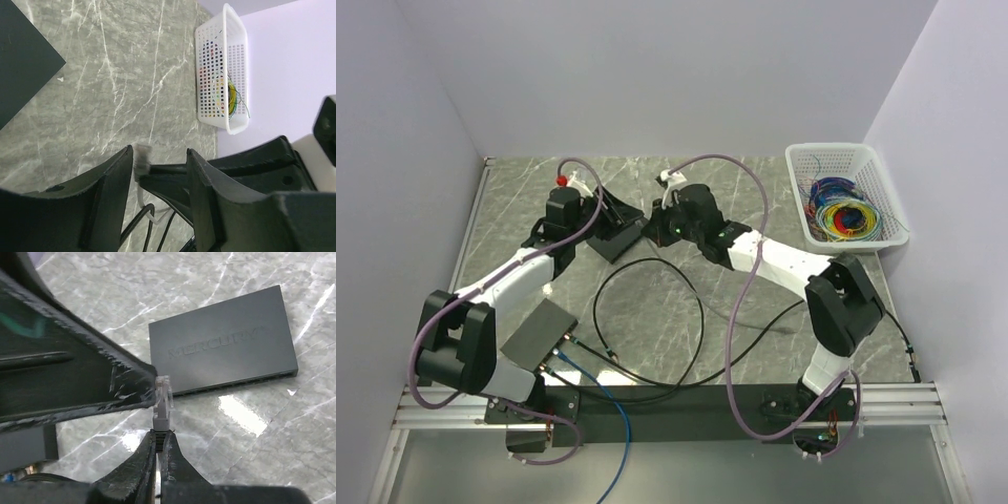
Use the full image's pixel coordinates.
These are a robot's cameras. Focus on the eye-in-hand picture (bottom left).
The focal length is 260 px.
**Question:** Measure longest side of the black network switch near column 223, row 337. Answer in m. Round it. Return JSON.
**Answer:** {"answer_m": 0.16}

**Question:** what is distance of the black network switch near column 223, row 337 to the camera
Answer in m. Round it. Return JSON.
**Answer:** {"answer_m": 0.29}

